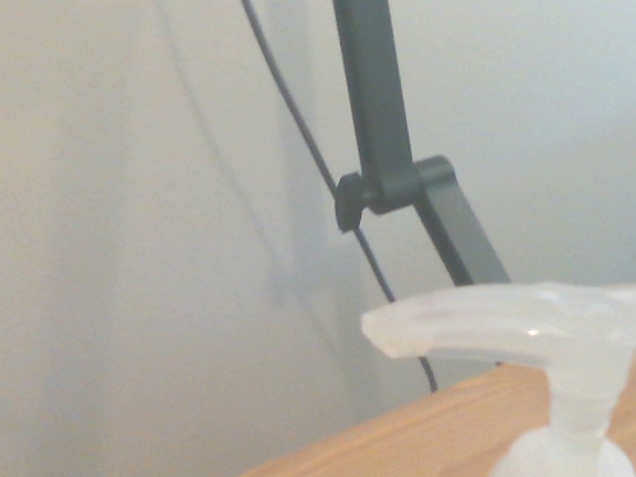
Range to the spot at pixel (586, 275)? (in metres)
Around 0.906 metres.
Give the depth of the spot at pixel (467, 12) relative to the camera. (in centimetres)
Roughly 71.6 centimetres from the viewpoint.
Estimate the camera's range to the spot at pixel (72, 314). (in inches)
About 25.5 inches.
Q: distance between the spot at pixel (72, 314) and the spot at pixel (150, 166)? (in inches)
Straight line: 4.6 inches.
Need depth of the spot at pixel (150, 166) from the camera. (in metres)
Depth: 0.632 metres.
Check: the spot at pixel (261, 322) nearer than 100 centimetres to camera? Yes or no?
Yes.
